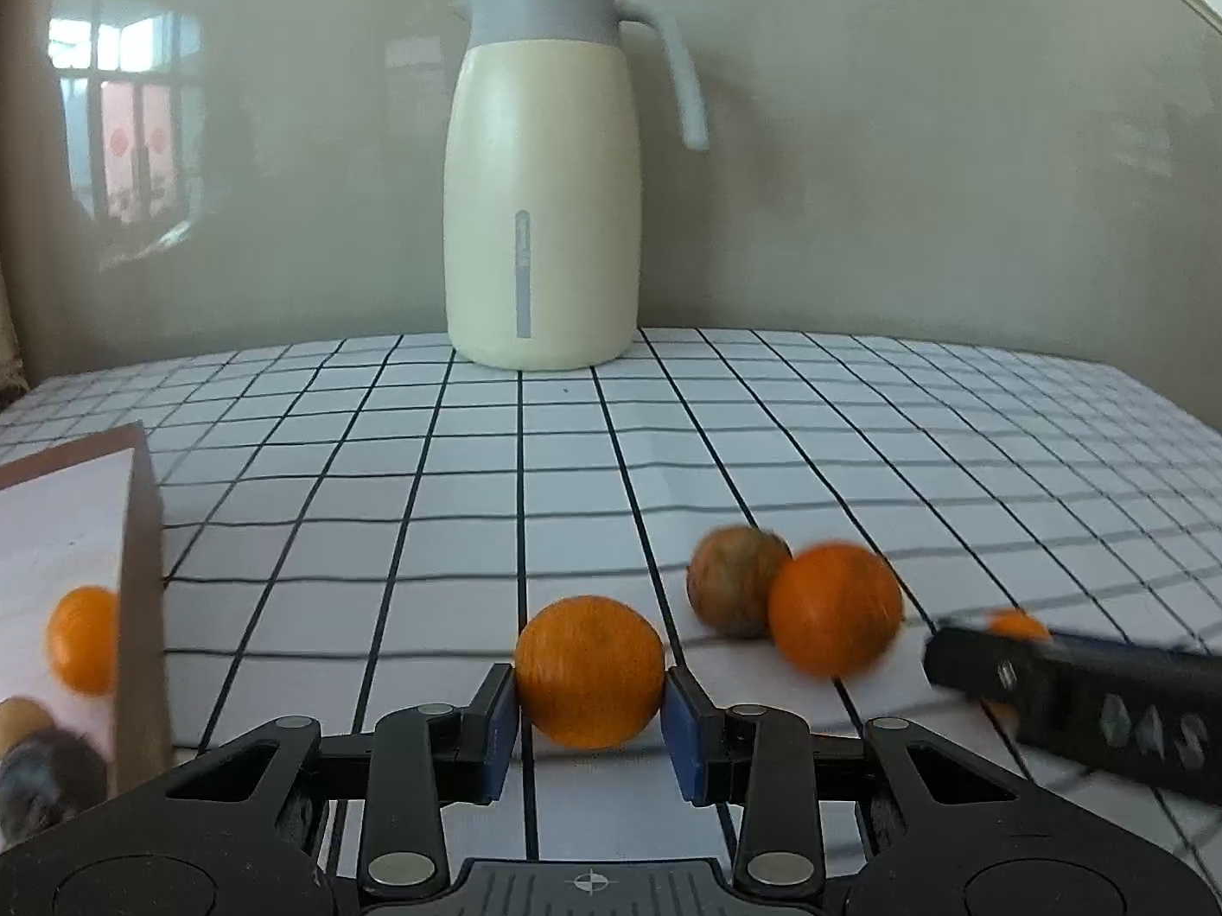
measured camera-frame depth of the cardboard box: 15.3 centimetres.
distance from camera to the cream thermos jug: 34.4 centimetres.
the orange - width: 3.2 centimetres.
